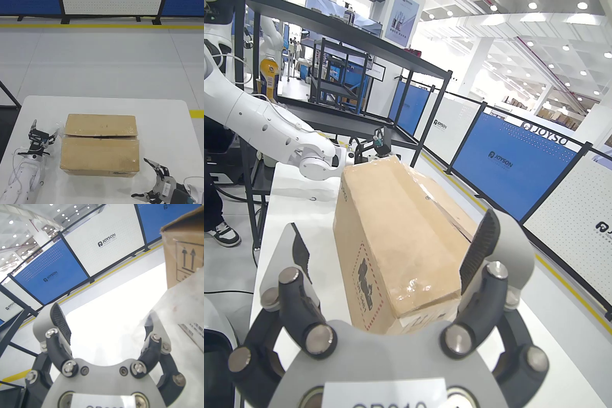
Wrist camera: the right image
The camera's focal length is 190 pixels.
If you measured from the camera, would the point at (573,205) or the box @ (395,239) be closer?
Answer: the box @ (395,239)
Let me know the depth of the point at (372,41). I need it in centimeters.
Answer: 66.0cm
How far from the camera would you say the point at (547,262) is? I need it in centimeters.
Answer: 200.0cm
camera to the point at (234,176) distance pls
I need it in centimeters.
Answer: 105.9cm
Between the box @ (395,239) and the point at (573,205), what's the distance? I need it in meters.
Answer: 2.422m
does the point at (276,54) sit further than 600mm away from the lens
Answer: yes
